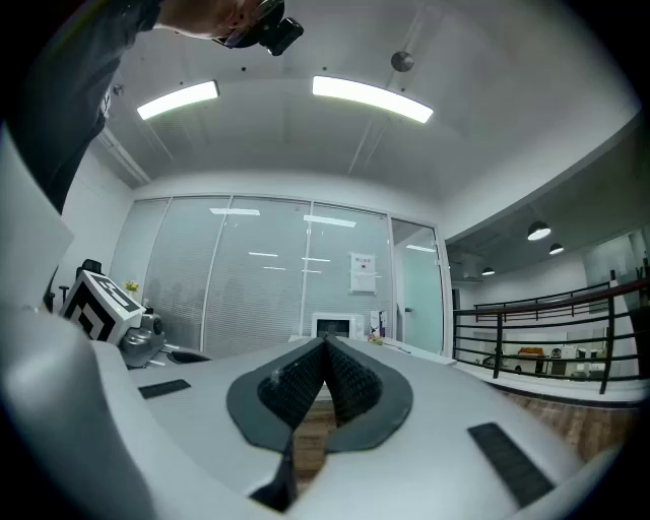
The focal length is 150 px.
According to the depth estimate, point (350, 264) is 5.9ft from the camera.
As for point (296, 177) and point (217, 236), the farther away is point (296, 177).
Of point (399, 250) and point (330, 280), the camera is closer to point (330, 280).
